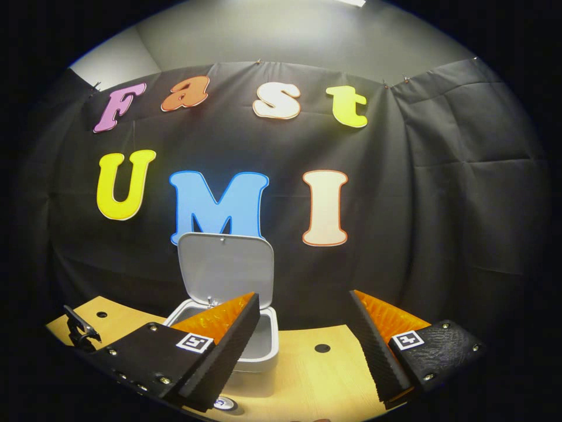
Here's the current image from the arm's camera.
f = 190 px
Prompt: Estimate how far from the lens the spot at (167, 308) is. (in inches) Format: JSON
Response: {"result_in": 22.1}

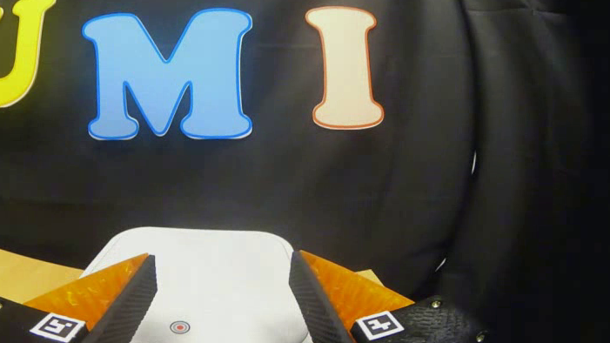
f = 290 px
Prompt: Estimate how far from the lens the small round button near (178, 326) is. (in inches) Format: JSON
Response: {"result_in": 6.5}

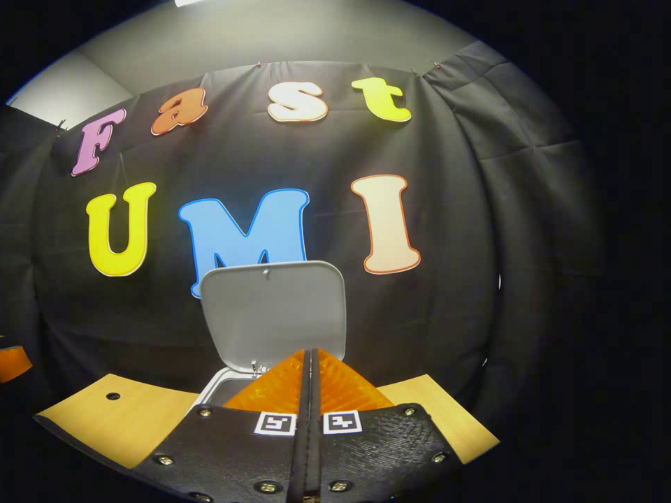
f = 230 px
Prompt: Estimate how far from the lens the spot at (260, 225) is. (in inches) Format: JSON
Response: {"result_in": 20.7}

